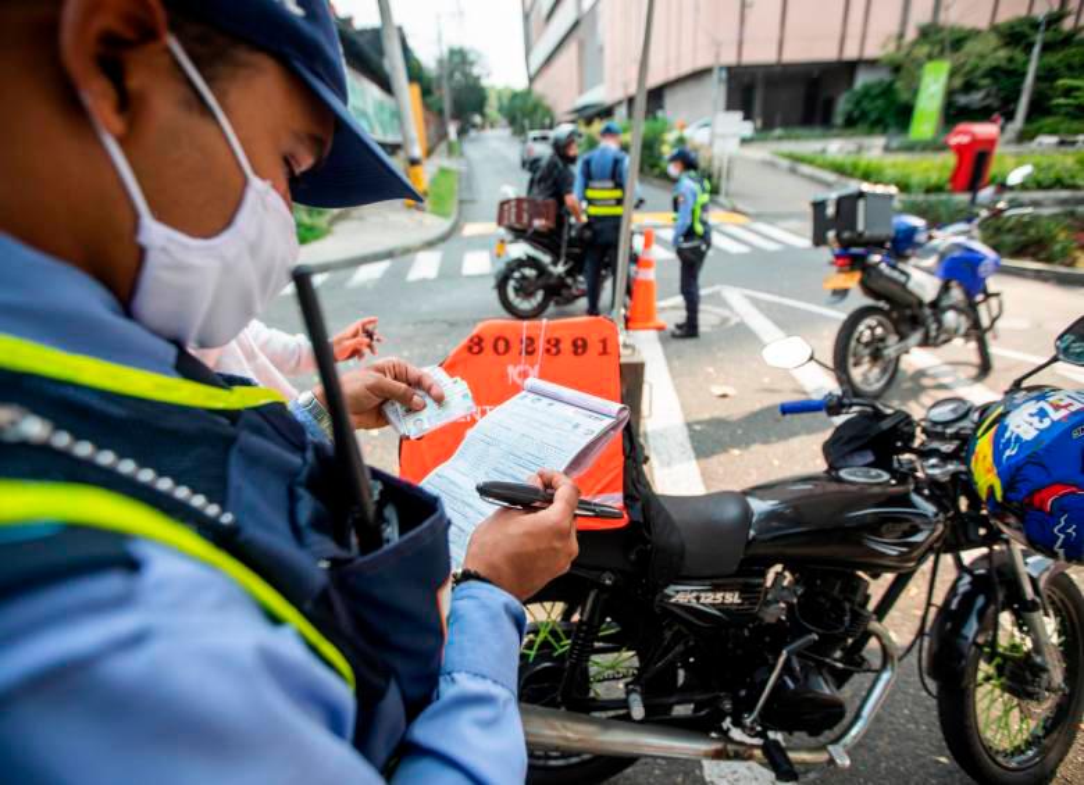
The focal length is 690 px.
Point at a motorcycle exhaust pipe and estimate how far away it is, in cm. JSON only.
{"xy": [695, 741], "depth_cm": 180.4}
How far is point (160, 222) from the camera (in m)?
0.96
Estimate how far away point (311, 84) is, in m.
1.04
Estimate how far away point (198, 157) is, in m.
0.97
